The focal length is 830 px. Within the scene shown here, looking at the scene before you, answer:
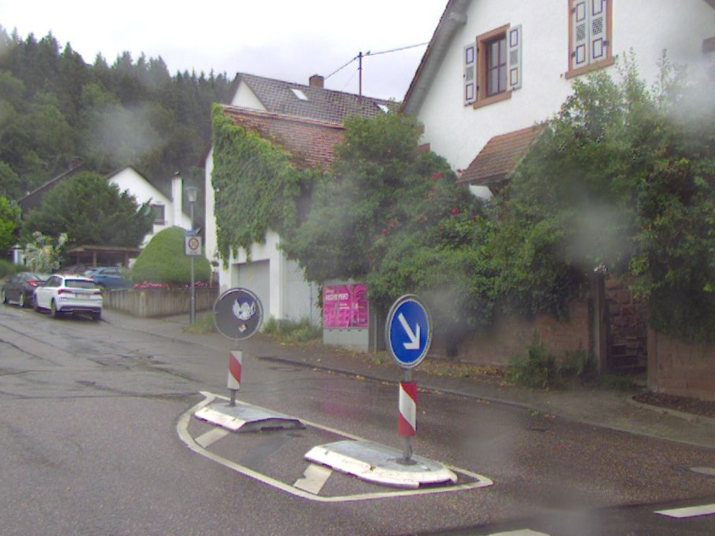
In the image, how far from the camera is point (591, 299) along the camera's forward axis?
15397 mm

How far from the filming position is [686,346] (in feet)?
45.6

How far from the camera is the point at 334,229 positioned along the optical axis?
2083 cm

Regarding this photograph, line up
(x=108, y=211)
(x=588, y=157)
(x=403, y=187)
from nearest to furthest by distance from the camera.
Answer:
(x=588, y=157) < (x=403, y=187) < (x=108, y=211)

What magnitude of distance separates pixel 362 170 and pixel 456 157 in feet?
8.41

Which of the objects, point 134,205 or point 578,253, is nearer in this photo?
point 578,253

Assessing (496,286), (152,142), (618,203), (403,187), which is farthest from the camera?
(152,142)

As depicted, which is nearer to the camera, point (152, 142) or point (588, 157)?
point (588, 157)

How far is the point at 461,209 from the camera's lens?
18.8m

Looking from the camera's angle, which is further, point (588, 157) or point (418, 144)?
point (418, 144)

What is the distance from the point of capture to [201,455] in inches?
409

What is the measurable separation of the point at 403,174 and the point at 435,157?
3.55 ft

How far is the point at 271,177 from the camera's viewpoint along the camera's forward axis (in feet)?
79.6

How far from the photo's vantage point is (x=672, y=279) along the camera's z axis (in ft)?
43.2

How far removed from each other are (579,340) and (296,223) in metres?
9.10

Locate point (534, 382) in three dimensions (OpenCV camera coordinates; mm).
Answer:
(3131, 1956, 14997)

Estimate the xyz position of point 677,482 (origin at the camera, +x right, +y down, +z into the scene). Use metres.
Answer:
(5.17, 3.35, 13.78)

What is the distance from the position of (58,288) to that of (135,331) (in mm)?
4631

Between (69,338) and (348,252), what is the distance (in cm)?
1369

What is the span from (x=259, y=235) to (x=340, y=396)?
17.9 meters

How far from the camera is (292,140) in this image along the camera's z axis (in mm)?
26815

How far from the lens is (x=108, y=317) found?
97.3 feet

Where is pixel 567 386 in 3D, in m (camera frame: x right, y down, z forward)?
(3.58, 1.96, 14.51)
